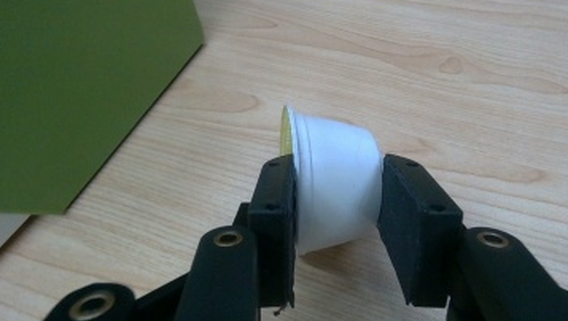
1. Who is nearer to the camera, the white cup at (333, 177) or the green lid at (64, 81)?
That's the white cup.
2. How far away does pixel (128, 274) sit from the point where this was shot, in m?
Maybe 0.135 m.
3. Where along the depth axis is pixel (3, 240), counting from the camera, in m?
0.138 m from the camera.
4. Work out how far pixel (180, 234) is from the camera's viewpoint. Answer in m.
It's roughly 0.142 m from the lens.
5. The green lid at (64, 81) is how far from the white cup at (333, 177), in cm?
11.0 cm
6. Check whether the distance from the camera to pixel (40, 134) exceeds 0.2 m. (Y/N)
N
